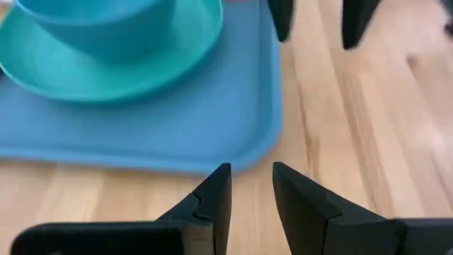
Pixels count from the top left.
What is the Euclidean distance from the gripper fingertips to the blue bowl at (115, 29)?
17.5 cm
